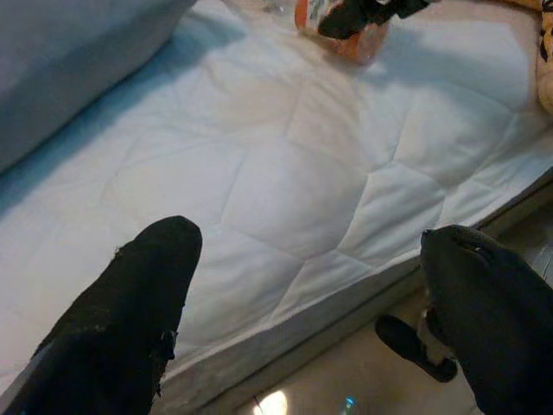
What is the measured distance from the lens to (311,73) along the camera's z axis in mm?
378

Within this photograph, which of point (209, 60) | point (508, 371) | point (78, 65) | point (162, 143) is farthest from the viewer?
point (209, 60)

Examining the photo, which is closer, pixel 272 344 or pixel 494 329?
pixel 494 329

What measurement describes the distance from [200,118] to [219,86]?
0.153 feet

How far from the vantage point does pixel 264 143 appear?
13.41 inches

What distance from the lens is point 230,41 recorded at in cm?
41.0

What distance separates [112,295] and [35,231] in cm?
30.1

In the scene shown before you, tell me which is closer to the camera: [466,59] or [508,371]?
[508,371]

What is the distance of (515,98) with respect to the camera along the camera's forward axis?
0.386 metres

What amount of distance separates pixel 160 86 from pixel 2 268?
225 millimetres

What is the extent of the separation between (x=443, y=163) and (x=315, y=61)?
6.91 inches

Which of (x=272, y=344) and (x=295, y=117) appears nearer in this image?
(x=295, y=117)

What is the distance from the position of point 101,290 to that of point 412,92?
0.377m

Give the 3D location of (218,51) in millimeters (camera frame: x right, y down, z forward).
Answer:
(-70, -179, 402)

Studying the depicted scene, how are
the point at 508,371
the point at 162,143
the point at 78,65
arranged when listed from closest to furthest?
the point at 508,371, the point at 78,65, the point at 162,143

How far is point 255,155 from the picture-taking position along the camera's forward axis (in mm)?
335

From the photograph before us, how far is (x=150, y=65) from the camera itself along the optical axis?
394 millimetres

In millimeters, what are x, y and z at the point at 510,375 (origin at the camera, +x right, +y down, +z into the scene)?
(42, 30, 63)

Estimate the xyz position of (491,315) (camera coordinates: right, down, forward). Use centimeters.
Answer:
(4.2, 2.1, 7.0)

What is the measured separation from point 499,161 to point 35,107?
1.525 ft

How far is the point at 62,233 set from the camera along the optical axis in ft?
0.994

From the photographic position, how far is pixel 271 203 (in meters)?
0.319

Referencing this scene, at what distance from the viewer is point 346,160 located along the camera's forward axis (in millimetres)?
342
